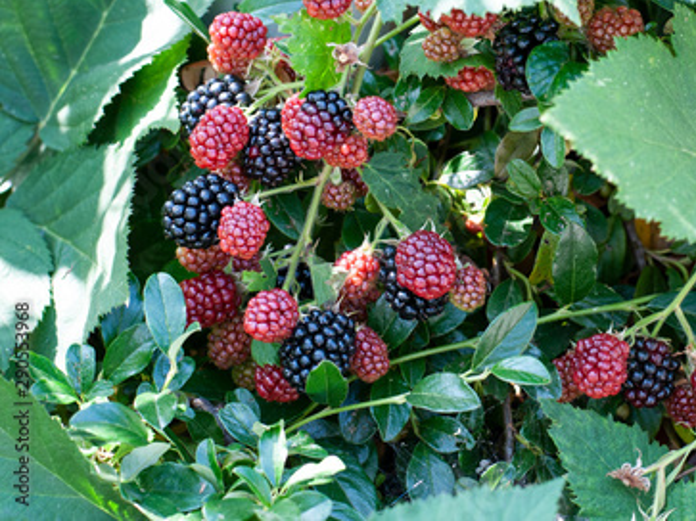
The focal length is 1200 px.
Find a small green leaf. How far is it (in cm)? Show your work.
Location: (443, 395)
Endpoints: (413, 391), (478, 397)
Apparent span = sqrt((478 - 413)^2 + (397 - 391)^2) = 65 px
Physical span: about 1.8 cm
Distance = focal length * physical span / apparent span = 1200 * 1.8 / 65 = 33.2 cm
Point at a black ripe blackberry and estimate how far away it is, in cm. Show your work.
Location: (317, 345)
Endpoints: (284, 372), (351, 318)
Apparent span = sqrt((351 - 284)^2 + (372 - 318)^2) = 86 px
Physical span: about 2.3 cm
Distance = focal length * physical span / apparent span = 1200 * 2.3 / 86 = 32.1 cm
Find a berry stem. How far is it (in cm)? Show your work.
Location: (307, 225)
Endpoints: (284, 290), (326, 163)
Apparent span = sqrt((326 - 284)^2 + (290 - 163)^2) = 134 px
Physical span: about 3.9 cm
Distance = focal length * physical span / apparent span = 1200 * 3.9 / 134 = 34.9 cm
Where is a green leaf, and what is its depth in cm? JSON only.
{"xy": [679, 146], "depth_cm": 30.6}
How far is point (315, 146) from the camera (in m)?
0.329
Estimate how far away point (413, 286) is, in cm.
32.6
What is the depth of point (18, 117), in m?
0.395
